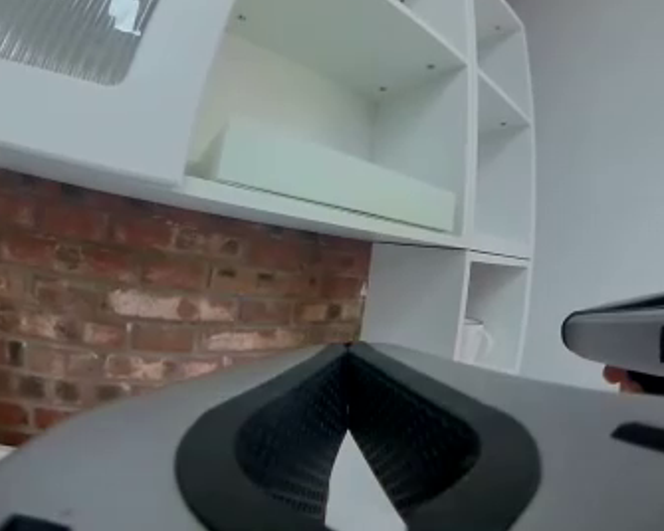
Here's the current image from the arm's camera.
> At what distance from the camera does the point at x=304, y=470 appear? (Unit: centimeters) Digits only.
9.2
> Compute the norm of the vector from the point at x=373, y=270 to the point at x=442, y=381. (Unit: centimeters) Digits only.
54.6
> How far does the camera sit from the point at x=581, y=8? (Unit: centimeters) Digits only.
63.6
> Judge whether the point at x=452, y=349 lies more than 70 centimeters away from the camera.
No
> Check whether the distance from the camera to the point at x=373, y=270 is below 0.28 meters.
No
